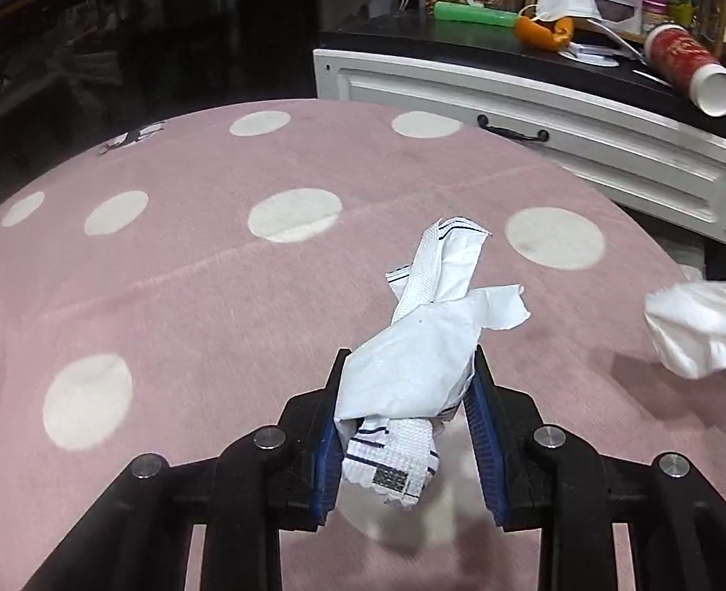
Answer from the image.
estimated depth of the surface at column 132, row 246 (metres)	0.298
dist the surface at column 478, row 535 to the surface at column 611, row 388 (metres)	0.099
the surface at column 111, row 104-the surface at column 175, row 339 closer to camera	surface at column 175, row 339
